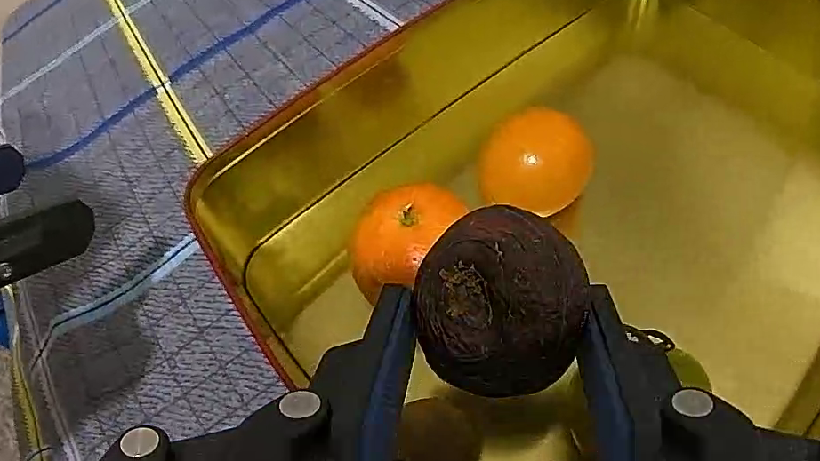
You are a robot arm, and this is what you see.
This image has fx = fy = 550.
When painting this scene from back to front, would the dark brown wrinkled fruit at column 499, row 288 be painted before the orange at column 534, row 163? -> No
Would `dist(the orange at column 534, row 163) < dist(the dark brown wrinkled fruit at column 499, row 288)` evaluate to true, with dist measured from the camera? -> No
